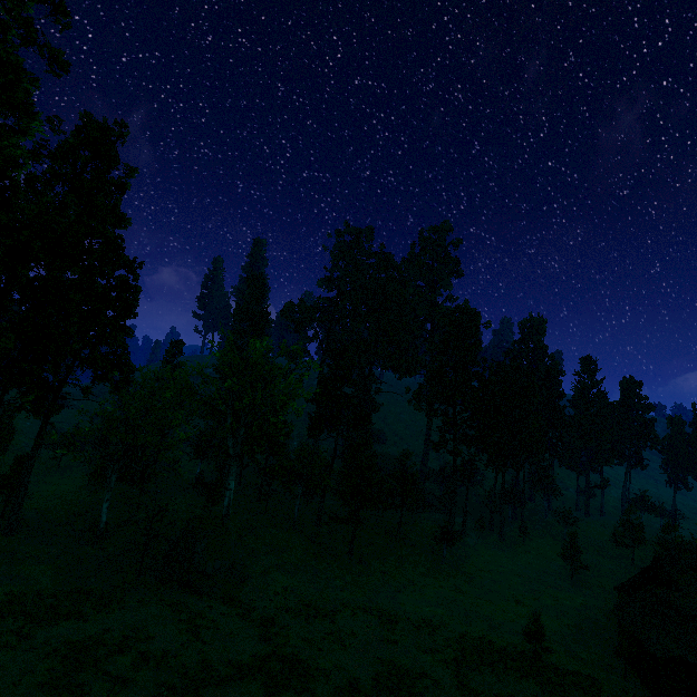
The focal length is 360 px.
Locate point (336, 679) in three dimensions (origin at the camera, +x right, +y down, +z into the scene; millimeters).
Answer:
(-815, 20958, 22437)

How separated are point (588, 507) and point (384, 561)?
54.0 meters

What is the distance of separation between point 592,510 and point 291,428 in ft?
247

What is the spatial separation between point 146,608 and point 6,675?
882 cm

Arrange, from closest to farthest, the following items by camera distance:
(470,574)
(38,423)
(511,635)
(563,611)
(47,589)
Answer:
(47,589) < (511,635) < (563,611) < (470,574) < (38,423)

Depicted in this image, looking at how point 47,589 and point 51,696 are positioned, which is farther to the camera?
point 47,589

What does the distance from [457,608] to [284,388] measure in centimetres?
2829

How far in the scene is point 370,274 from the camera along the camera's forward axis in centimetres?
7195

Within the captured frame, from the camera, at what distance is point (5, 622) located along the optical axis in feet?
74.3

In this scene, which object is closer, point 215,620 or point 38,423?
point 215,620

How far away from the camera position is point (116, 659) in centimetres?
2036

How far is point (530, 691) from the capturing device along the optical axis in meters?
24.3

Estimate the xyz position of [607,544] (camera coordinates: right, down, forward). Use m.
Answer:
(45.25, 34.38, 62.60)

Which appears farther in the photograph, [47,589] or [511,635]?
[511,635]

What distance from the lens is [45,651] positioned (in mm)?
20015

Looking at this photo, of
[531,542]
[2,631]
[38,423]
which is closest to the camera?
[2,631]

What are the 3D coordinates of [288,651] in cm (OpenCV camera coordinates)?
(-412, 2052, 2398)

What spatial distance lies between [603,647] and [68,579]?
46.7 m

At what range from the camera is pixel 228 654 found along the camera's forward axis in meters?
22.6

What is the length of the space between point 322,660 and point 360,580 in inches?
561

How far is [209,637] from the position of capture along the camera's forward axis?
23939 millimetres

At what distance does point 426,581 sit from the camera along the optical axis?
40.3 meters

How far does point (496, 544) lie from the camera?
2228 inches
